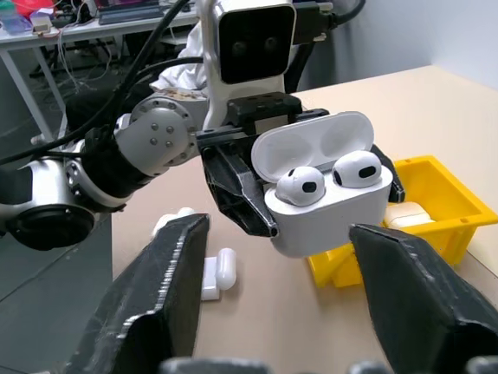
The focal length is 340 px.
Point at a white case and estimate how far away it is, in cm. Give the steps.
Pixel: (314, 229)
Opposite edges: (310, 119), (341, 245)
Apparent span = sqrt((341 - 310)^2 + (245 - 119)^2) = 130 px
Real span ≈ 5.3 cm
Distance = focal length * real span / apparent span = 340 * 5.3 / 130 = 13.9 cm
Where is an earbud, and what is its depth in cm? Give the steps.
Pixel: (300, 187)
Opposite edges: (276, 186), (324, 186)
Apparent span = 324 - 276 = 48 px
Real span ≈ 1.8 cm
Distance = focal length * real span / apparent span = 340 * 1.8 / 48 = 12.8 cm
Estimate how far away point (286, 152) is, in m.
0.14
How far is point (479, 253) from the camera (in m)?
0.36
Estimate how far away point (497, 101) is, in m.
0.64
